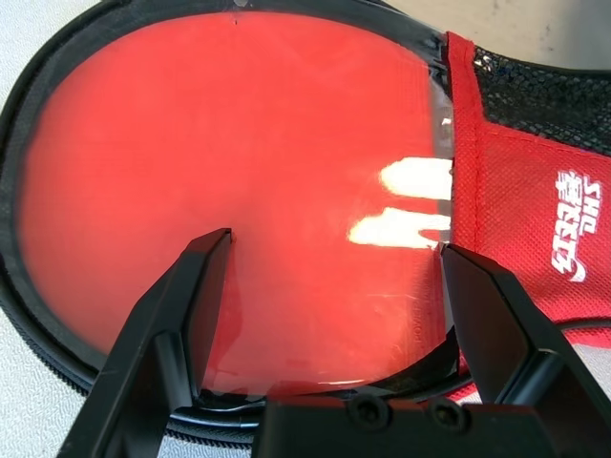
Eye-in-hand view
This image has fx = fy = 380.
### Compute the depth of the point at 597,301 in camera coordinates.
Approximately 124 mm.

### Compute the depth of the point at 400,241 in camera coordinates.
Approximately 131 mm.

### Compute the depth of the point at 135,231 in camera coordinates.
Approximately 127 mm.

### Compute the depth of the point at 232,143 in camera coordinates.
Approximately 136 mm.

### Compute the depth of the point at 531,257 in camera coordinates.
Approximately 124 mm.

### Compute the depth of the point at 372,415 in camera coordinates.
Approximately 60 mm.

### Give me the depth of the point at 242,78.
Approximately 144 mm.

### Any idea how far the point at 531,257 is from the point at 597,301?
Approximately 26 mm.

